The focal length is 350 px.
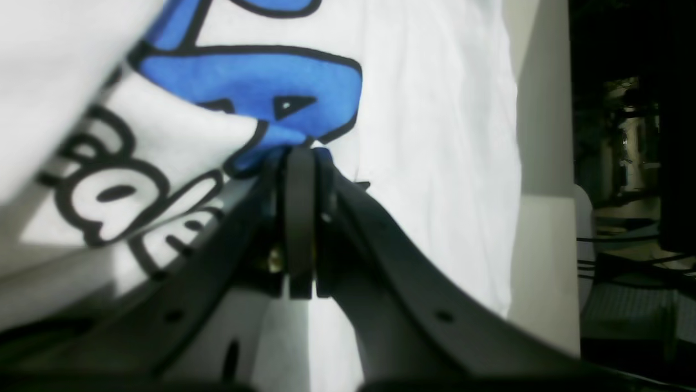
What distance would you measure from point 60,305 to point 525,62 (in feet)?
0.935

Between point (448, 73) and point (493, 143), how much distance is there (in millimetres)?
63

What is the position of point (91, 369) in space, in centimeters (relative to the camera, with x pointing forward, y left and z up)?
(4.5, 3.4, -2.3)

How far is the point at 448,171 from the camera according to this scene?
19.7cm

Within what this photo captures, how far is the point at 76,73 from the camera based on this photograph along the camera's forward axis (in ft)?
0.267

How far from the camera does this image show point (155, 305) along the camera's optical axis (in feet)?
0.193

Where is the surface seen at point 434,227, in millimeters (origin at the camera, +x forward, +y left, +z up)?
(191, -45, -17)

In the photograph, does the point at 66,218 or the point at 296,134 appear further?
the point at 296,134

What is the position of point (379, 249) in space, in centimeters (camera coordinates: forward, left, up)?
(7.5, -0.6, -1.1)

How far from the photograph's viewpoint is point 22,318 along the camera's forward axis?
7.8 cm

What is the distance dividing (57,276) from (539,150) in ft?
0.978

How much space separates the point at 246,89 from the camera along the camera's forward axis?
0.111 meters

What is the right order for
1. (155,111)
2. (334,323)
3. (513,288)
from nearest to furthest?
(155,111) < (334,323) < (513,288)

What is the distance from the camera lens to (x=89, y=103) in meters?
0.084

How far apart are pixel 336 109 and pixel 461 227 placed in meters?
0.115

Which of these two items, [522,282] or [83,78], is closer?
[83,78]

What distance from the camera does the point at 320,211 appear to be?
0.318 feet

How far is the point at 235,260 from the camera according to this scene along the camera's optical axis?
0.231 feet

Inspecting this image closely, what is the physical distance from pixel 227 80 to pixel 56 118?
0.046 m

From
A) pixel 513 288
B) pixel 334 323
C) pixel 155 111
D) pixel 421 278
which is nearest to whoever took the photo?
pixel 421 278

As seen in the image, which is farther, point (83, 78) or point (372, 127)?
point (372, 127)

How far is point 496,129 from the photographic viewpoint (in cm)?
23.0

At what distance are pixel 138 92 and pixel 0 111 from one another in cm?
2.9
